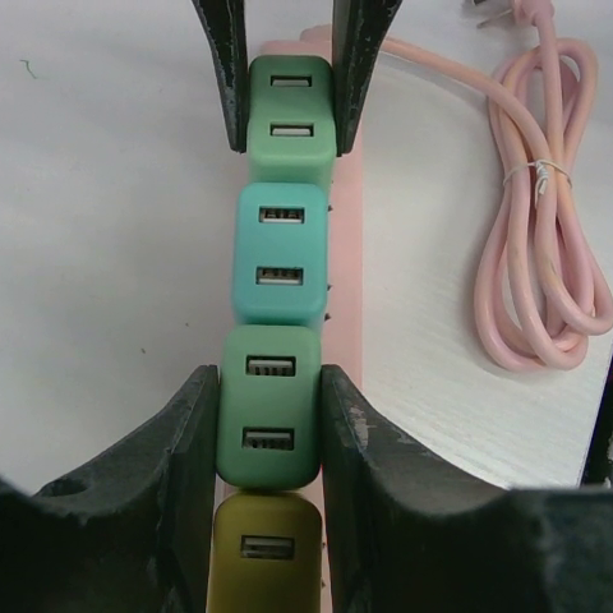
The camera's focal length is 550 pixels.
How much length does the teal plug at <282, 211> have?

Approximately 4.0 cm

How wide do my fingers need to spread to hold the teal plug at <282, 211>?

Approximately 2.5 cm

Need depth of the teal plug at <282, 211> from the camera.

Approximately 15.3 cm

